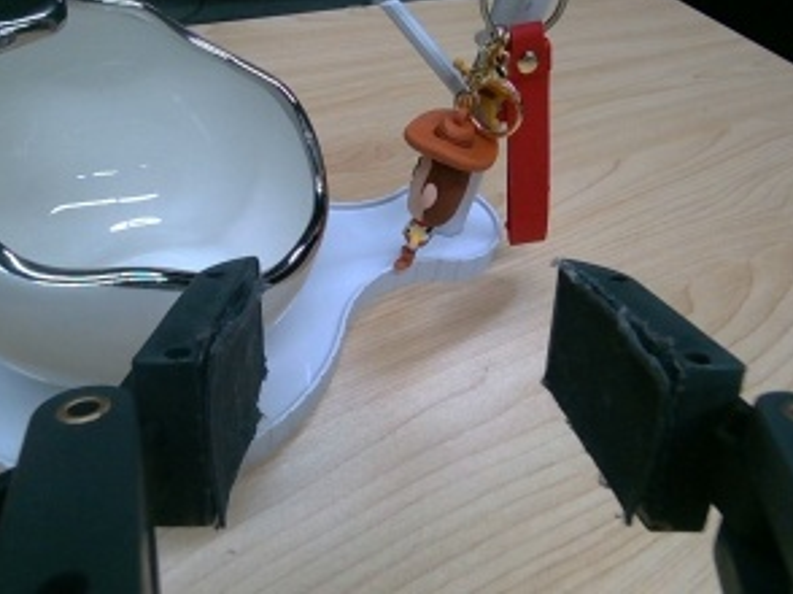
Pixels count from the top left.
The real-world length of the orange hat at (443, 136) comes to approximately 1.4 inches.
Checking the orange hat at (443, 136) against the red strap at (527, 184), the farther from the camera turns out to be the red strap.
